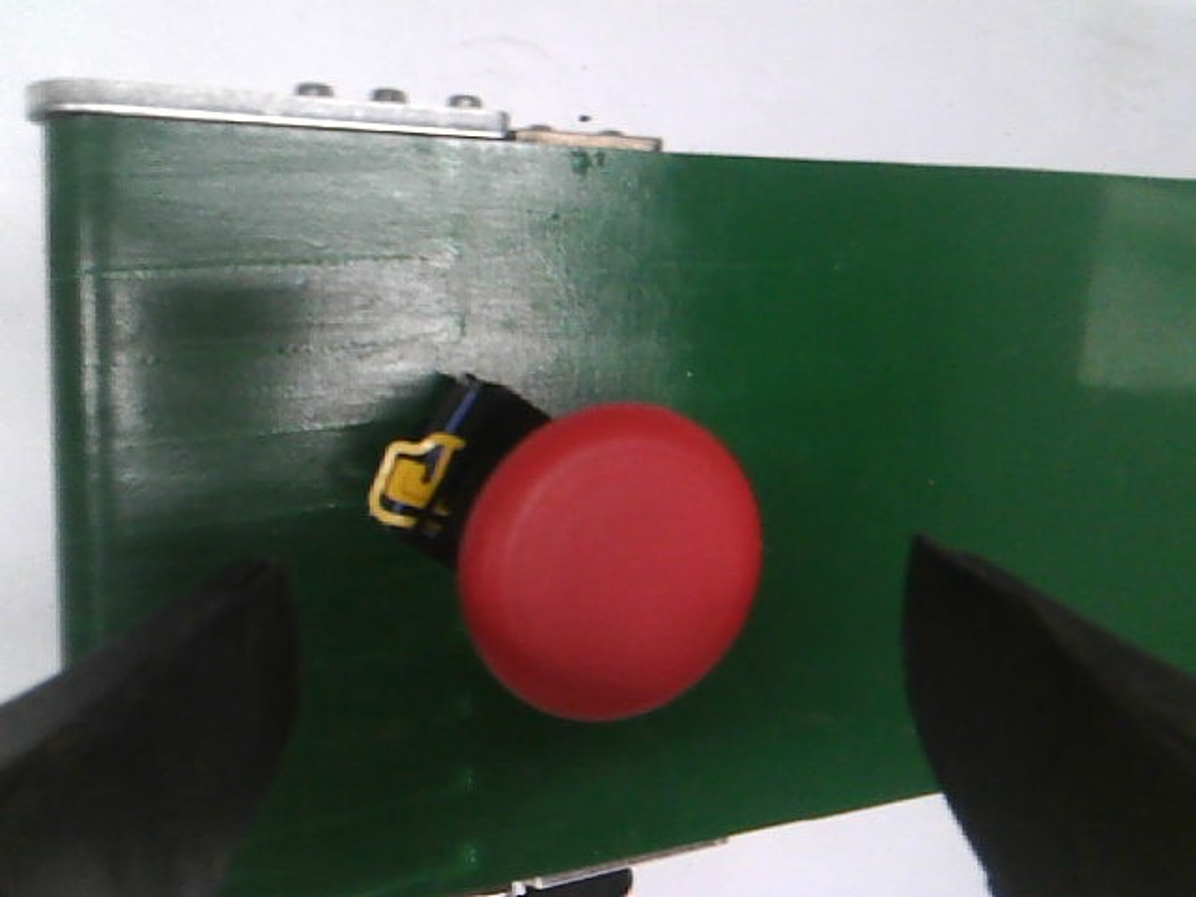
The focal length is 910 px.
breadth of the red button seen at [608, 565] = 4.9cm
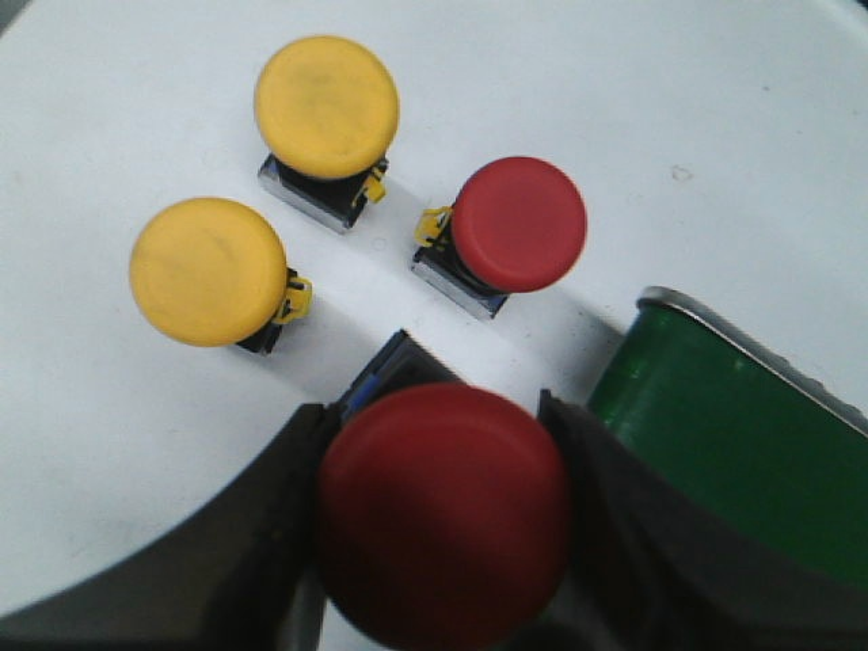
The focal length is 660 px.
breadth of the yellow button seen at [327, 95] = 3.7cm
